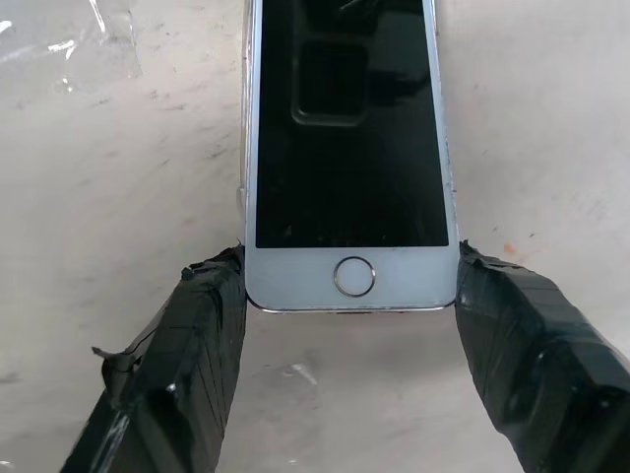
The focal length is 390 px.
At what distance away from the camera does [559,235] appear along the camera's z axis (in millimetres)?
119

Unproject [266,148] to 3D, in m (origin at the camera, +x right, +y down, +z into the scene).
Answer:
(-0.011, -0.023, 0.102)

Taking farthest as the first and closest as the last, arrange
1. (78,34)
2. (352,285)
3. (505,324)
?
(78,34)
(352,285)
(505,324)

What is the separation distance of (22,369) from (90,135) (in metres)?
0.070

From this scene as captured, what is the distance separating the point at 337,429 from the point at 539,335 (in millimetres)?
66

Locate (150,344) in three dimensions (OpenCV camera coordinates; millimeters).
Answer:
(-26, 18, 63)

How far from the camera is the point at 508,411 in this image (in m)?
0.071

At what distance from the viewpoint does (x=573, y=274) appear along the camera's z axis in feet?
0.387

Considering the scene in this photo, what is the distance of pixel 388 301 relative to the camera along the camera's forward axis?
9.4 centimetres

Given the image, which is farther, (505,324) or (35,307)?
(35,307)

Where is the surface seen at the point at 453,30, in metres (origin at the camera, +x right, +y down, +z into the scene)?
(0.047, -0.067, 0.126)

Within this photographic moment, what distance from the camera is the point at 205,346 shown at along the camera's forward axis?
0.215 ft

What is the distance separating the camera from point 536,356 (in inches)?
2.46

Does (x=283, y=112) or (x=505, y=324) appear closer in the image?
(x=505, y=324)

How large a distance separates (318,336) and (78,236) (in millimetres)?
76

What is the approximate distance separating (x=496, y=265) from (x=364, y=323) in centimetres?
4.1

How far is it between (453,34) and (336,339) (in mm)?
104

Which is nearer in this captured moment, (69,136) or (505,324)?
(505,324)

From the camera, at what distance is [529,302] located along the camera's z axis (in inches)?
2.67

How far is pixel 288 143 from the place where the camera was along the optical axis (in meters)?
0.103

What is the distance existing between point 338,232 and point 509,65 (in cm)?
8.5

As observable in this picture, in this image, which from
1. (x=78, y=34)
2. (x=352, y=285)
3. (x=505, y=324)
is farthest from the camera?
(x=78, y=34)

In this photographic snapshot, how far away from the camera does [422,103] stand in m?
0.108
